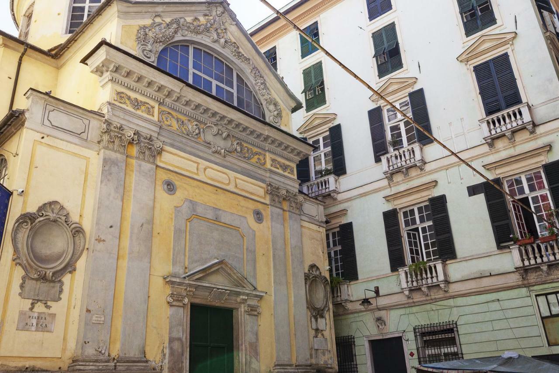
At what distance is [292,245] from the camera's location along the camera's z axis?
14383 mm

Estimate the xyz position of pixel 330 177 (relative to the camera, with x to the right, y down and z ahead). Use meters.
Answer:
(1.86, -0.33, 17.81)

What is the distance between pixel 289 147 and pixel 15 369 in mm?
9616

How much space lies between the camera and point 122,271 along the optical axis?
10156mm

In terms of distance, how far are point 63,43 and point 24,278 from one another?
304 inches

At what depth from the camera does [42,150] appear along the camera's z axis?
983 centimetres

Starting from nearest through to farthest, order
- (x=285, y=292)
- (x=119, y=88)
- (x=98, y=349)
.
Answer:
(x=98, y=349)
(x=119, y=88)
(x=285, y=292)

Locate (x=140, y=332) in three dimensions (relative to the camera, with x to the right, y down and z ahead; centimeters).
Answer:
(-283, 298, 1002)

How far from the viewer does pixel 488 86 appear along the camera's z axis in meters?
15.2

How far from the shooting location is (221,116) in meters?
13.5

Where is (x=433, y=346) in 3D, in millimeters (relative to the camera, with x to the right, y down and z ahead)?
(4477, 4635, 14289)

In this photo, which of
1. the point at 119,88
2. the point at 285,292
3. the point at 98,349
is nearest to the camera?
the point at 98,349

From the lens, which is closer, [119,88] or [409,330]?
[119,88]

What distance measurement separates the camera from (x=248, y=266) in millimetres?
12898

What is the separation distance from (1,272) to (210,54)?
865 centimetres

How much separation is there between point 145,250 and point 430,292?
860 centimetres

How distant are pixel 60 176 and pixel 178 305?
12.1 ft

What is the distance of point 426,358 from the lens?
46.6ft

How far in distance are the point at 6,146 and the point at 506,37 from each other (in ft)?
46.3

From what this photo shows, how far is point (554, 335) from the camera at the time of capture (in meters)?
12.3

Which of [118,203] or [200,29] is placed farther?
[200,29]

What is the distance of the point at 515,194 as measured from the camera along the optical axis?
13.9 metres

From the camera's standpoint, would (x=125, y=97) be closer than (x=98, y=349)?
No
